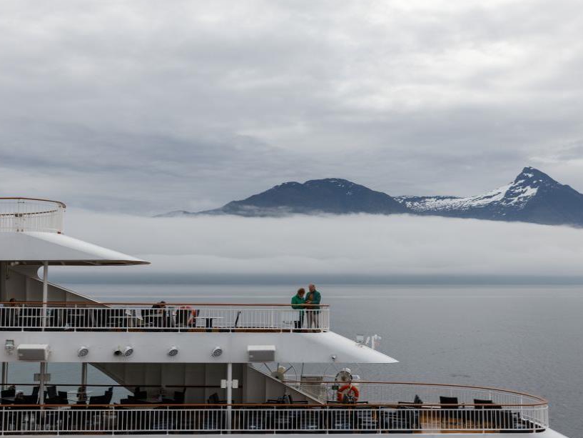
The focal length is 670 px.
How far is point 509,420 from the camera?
18914 mm

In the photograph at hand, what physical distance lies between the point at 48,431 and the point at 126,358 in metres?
2.73

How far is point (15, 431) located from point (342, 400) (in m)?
9.17

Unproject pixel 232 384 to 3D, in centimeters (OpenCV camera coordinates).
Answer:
(-169, 476, 1917)

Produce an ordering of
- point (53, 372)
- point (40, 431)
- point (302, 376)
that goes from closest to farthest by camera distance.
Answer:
1. point (40, 431)
2. point (302, 376)
3. point (53, 372)

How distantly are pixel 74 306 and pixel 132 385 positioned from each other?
144 inches

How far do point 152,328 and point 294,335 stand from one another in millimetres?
4058

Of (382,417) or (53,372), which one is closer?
(382,417)

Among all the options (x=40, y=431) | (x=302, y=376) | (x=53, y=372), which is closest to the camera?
(x=40, y=431)

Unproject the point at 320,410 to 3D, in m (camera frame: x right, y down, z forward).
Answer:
(0.79, 5.32, 18.59)

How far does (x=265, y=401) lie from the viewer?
68.0 feet

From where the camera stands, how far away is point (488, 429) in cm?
1875

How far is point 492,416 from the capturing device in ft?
62.4

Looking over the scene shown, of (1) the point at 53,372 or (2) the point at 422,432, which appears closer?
(2) the point at 422,432

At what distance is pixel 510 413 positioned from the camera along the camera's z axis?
19.0 meters

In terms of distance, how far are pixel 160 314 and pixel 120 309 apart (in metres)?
1.13

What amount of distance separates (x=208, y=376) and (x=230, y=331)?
332 cm

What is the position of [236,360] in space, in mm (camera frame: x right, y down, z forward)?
(-1570, 4032, 19011)

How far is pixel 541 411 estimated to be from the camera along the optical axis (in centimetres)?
1920

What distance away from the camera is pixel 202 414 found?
19.0m

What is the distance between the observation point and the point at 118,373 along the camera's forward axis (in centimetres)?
2148

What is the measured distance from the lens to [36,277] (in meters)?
21.3
